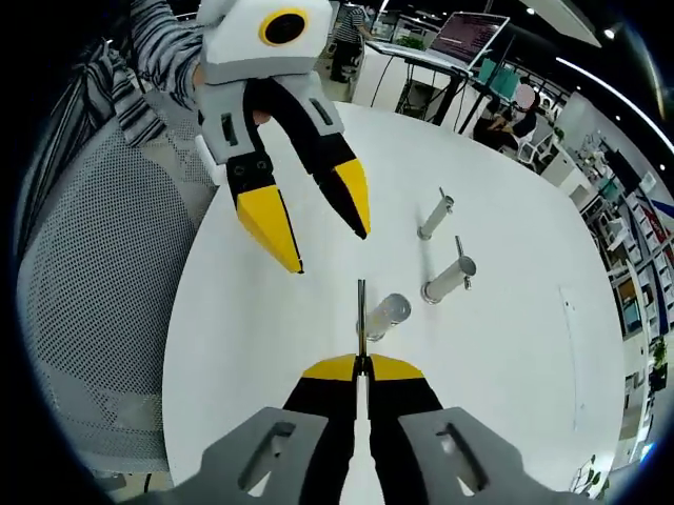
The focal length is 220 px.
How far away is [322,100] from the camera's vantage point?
0.122 metres

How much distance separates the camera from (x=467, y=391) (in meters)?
0.170

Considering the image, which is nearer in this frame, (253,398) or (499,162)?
(253,398)

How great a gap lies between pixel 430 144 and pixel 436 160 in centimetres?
6.0

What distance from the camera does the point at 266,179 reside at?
0.327ft

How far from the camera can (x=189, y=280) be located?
0.572 feet

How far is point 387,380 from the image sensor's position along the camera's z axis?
0.265 feet

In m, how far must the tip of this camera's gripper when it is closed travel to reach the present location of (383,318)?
0.032

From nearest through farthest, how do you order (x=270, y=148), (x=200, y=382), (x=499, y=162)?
(x=200, y=382) < (x=270, y=148) < (x=499, y=162)

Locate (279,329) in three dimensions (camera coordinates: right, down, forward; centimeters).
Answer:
(-5.9, 6.0, 17.3)

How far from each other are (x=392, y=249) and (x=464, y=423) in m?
0.201

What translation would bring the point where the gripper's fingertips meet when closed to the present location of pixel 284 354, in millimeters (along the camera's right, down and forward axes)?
(-57, 17, 39)

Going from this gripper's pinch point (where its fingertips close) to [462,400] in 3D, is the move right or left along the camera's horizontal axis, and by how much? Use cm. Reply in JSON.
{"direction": "right", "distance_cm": 10.6}

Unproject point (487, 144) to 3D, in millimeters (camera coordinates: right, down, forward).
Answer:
(1349, -1119, 1701)

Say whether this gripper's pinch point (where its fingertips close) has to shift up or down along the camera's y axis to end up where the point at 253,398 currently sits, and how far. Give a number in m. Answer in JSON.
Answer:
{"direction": "down", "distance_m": 0.050}

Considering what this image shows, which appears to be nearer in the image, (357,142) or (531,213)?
(357,142)

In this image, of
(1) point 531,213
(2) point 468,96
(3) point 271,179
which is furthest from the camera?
(2) point 468,96

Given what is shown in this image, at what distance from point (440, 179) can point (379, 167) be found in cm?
10.9

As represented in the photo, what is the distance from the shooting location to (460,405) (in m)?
0.162

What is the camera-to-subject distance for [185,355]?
0.461ft

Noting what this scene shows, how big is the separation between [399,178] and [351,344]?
0.787 feet

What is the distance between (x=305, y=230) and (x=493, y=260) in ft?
0.819

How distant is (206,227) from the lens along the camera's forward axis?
0.207 m

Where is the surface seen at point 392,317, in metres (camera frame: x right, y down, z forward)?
(0.025, 0.037, 0.132)

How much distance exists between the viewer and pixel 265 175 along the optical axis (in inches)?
3.93

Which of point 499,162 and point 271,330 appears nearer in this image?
point 271,330

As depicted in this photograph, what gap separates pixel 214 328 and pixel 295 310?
7.6cm
